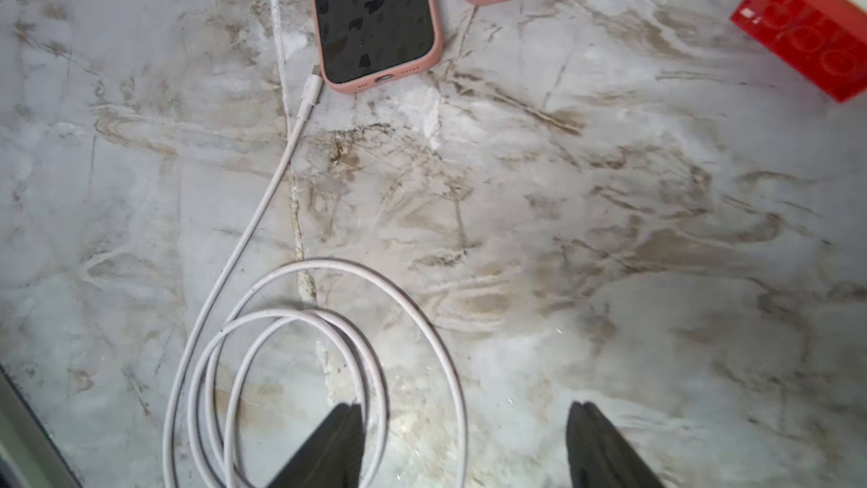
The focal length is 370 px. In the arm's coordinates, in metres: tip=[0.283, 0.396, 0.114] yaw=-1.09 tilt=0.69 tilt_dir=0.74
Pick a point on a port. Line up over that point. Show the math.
Port: at (384, 79)
Going straight down, the gripper lands at: (508, 358)
Gap right in the picture ≈ -0.069 m
Gap up in the picture ≈ 0.142 m
Picture right, in the arm's axes = (cos(yaw), sin(yaw)) = (cos(-1.09), sin(-1.09)) = (0.462, -0.887)
Picture up, in the arm's axes = (-sin(yaw), cos(yaw)) = (0.887, 0.462)
Move = gap right × picture right + gap up × picture up = -0.069 × (0.462, -0.887) + 0.142 × (0.887, 0.462) = (0.094, 0.127) m
New position = tip + move = (0.283, 0.396) + (0.094, 0.127) = (0.377, 0.523) m
Distance to move = √(0.094² + 0.127²) = 0.158 m
Lined up already (within 0.02 m)? 0.158 ≥ 0.02, so no
